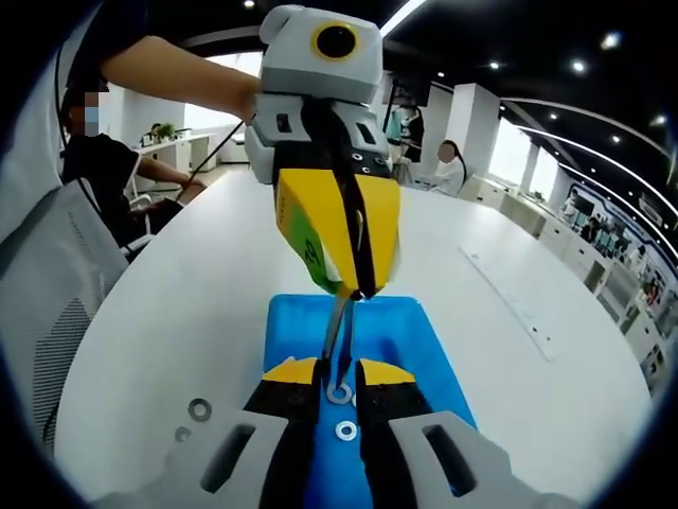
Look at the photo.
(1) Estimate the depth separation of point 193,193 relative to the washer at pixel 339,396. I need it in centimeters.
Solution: 60.7 centimeters
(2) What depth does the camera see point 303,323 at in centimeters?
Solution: 17.5 centimeters
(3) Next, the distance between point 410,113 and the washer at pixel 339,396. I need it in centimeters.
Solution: 221.0 centimeters
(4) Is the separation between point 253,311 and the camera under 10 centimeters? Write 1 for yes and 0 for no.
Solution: 0
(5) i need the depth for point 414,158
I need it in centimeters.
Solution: 222.3 centimeters
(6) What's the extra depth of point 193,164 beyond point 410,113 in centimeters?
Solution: 143.4 centimeters
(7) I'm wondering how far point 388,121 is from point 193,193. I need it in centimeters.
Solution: 161.8 centimeters
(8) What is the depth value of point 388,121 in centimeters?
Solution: 162.5 centimeters
